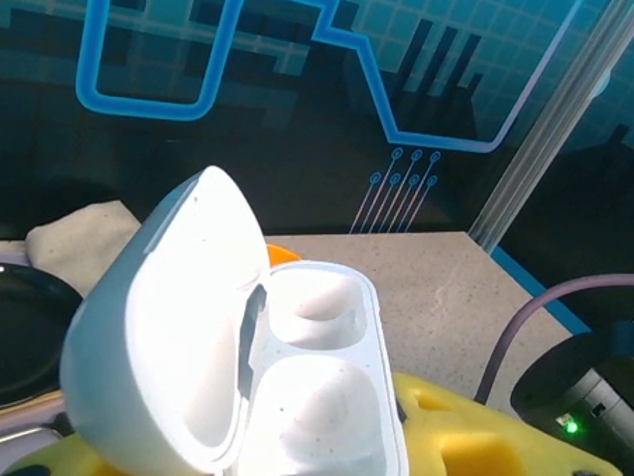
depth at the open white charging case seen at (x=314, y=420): 7.4 centimetres
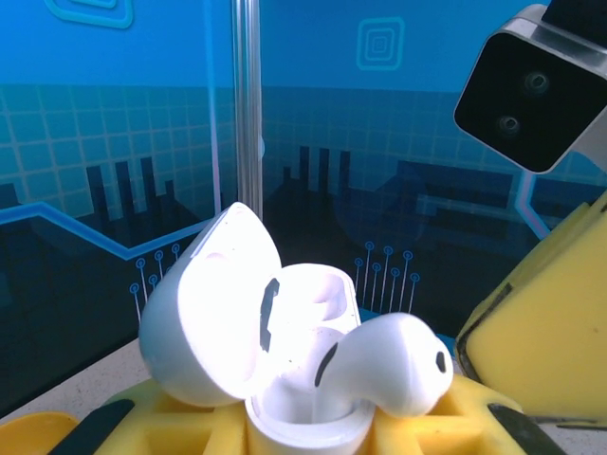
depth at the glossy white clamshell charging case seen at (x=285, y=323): 7.9 centimetres
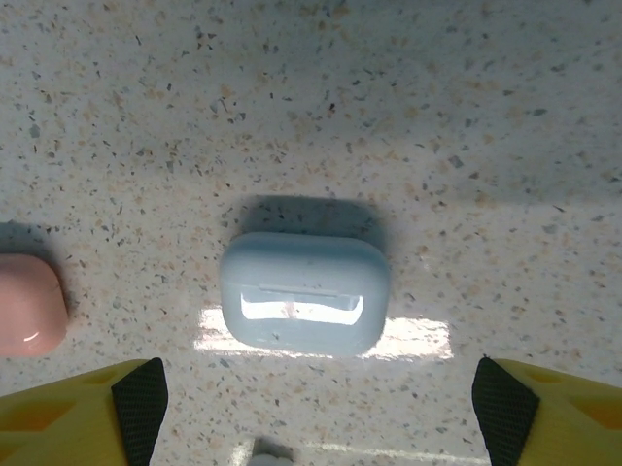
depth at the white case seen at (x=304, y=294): 12.6 centimetres
